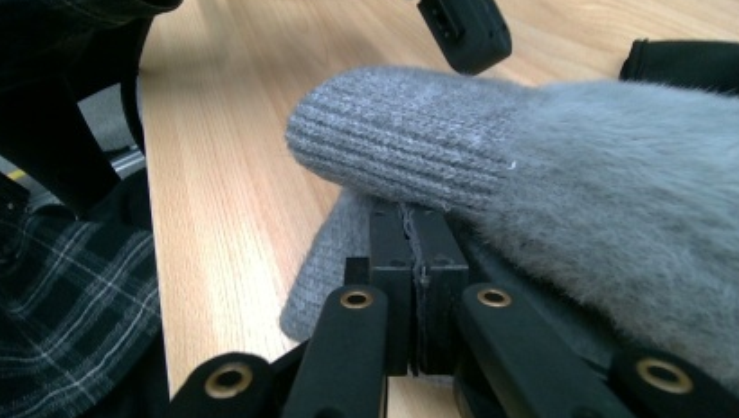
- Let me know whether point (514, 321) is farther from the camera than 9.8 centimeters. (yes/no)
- no
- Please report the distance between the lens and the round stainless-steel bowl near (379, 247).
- not in the image
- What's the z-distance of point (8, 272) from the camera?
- 28.4 centimeters
